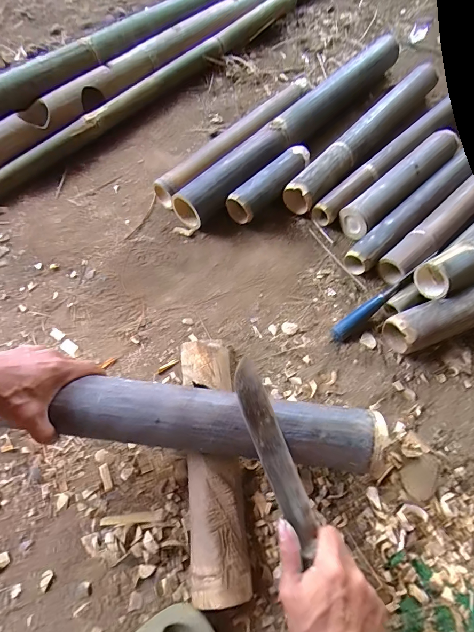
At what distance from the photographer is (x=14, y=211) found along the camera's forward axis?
2.224ft

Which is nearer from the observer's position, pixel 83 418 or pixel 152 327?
pixel 83 418

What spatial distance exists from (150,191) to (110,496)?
21.73 inches

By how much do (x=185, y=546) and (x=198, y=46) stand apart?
107.8 cm

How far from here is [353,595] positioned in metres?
0.32

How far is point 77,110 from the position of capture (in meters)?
0.73

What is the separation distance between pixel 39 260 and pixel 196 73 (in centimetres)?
62.7

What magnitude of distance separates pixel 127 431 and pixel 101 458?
0.398 ft

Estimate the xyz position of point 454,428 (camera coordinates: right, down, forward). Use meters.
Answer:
(0.315, 0.162, 0.492)

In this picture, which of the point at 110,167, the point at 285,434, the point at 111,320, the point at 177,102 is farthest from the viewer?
the point at 177,102

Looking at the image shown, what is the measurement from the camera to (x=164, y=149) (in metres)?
0.77

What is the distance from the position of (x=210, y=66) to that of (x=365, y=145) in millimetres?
474

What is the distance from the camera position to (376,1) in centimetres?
106.7

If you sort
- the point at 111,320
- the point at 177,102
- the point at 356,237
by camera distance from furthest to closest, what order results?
1. the point at 177,102
2. the point at 356,237
3. the point at 111,320

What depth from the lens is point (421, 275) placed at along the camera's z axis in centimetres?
56.8

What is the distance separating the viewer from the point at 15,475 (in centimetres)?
47.1

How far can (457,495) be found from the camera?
448 millimetres

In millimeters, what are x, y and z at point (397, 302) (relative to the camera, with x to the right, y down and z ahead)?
(261, -21, 553)

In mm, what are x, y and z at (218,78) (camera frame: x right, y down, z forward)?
(-48, -615, 880)

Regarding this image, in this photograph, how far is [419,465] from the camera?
17.60 inches

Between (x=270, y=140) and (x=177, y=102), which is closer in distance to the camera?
(x=270, y=140)

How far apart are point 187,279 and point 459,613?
572 millimetres

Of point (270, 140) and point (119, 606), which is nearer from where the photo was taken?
point (119, 606)
